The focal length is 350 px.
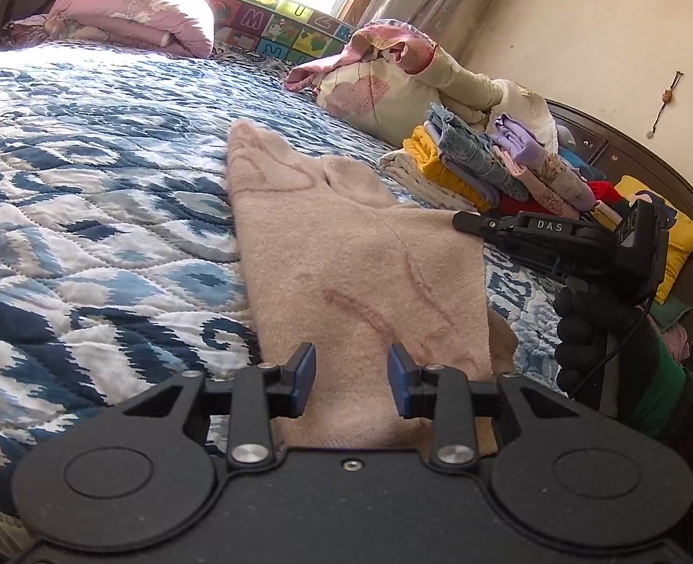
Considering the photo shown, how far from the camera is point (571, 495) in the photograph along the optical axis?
4.3 cm

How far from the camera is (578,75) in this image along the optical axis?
1.153 meters

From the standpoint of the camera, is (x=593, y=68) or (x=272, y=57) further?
(x=272, y=57)

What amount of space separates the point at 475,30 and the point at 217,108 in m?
2.066

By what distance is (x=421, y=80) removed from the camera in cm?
90.2

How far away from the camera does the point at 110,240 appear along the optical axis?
0.615ft

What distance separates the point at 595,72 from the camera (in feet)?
3.519

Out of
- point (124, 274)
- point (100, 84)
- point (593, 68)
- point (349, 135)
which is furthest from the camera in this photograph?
point (593, 68)

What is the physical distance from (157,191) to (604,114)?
1647 millimetres

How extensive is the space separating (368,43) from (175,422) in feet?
3.784

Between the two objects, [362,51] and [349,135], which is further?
[362,51]

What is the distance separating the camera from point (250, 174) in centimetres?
31.0

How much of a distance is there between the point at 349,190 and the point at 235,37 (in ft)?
5.243

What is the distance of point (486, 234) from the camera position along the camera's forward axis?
0.909 ft

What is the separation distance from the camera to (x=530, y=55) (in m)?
1.383

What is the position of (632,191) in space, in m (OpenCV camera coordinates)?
(0.965, -0.298, 0.844)

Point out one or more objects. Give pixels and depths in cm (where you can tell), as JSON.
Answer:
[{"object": "bundled duvet", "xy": [399, 78], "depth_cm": 92.9}, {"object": "beige-pink fleece garment", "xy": [352, 260]}, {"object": "dark wooden headboard", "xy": [632, 157], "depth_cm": 92.7}, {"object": "blue patterned quilt", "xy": [96, 195], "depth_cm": 20.9}]

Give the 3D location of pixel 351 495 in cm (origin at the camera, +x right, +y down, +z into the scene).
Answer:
(0.1, 3.7, 5.2)
